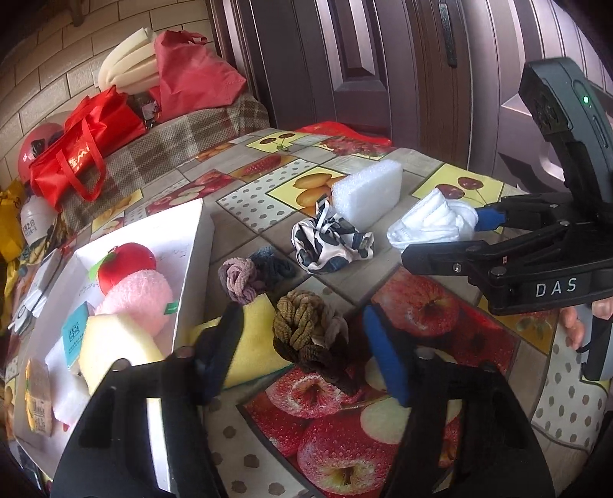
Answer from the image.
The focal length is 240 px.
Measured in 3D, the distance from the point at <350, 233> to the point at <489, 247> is 114 mm.
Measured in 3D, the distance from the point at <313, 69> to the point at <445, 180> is 697 mm.
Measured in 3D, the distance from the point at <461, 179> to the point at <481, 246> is 236 mm.
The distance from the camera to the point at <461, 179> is 261 mm.
